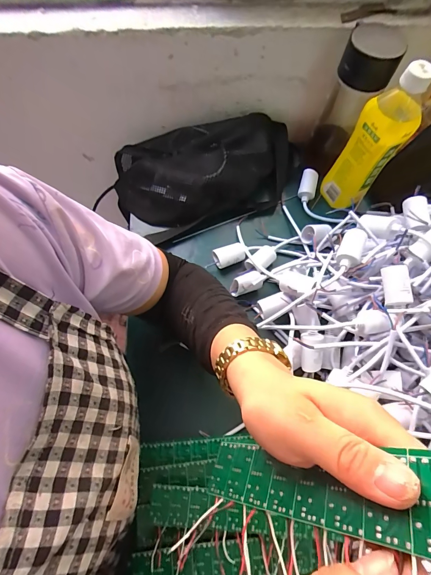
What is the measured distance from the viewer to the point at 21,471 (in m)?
0.20

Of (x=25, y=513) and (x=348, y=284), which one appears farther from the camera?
(x=348, y=284)

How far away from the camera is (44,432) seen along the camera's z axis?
0.21 meters

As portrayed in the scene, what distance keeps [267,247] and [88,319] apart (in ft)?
0.99

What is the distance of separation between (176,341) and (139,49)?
0.41m

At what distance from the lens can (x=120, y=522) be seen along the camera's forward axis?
0.25m

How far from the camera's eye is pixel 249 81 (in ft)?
1.59

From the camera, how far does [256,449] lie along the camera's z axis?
0.21 m

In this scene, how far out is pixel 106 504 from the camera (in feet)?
0.79

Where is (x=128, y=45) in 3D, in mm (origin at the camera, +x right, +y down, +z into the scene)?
(-118, -329, 422)

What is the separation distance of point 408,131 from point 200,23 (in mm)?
307

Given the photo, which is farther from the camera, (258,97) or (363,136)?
(258,97)

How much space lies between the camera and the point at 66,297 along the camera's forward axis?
24.1 centimetres

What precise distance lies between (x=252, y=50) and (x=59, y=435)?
51.6cm

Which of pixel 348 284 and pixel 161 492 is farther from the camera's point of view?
pixel 348 284

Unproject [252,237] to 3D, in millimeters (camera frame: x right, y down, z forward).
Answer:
(60, -82, 510)

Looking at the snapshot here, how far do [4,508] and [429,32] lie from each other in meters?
0.71

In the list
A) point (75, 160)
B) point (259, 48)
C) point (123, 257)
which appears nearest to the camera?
point (123, 257)

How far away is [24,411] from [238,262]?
33.7cm

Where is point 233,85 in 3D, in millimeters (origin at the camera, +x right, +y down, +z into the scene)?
(28, -318, 490)

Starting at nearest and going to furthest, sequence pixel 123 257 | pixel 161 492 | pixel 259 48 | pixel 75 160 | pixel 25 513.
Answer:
pixel 25 513 < pixel 123 257 < pixel 161 492 < pixel 259 48 < pixel 75 160

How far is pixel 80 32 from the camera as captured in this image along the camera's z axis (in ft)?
1.34

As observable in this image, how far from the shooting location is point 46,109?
0.51 m
